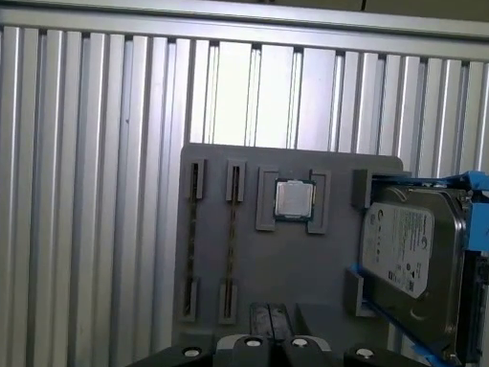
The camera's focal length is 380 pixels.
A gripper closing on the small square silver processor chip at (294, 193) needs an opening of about 3 cm.
